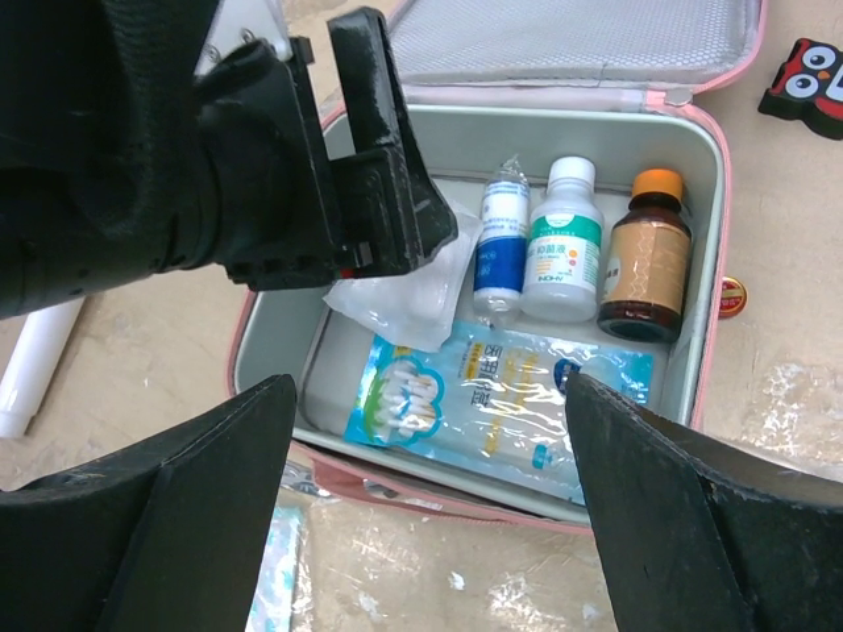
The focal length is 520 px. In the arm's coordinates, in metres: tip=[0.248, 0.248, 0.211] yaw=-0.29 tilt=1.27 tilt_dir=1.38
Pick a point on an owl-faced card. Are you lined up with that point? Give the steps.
Owl-faced card: at (804, 73)
Where the gripper would land, going straight down: (521, 460)
Offset right in the image ≈ 0.196 m
Offset up in the image ≈ 0.230 m
Image right, in the arm's axes = (cos(yaw), sin(yaw)) = (cos(-0.29), sin(-0.29)) = (0.958, -0.286)
Image up, in the arm's axes = (-sin(yaw), cos(yaw)) = (0.286, 0.958)
Move = offset right × image right + offset up × image up = 0.196 × (0.958, -0.286) + 0.230 × (0.286, 0.958) = (0.254, 0.164) m
Target = tip + move = (0.248, 0.248) + (0.254, 0.164) = (0.502, 0.412) m
Length of the move = √(0.254² + 0.164²) = 0.302 m
Lined up (within 0.02 m)? 0.302 ≥ 0.02, so no
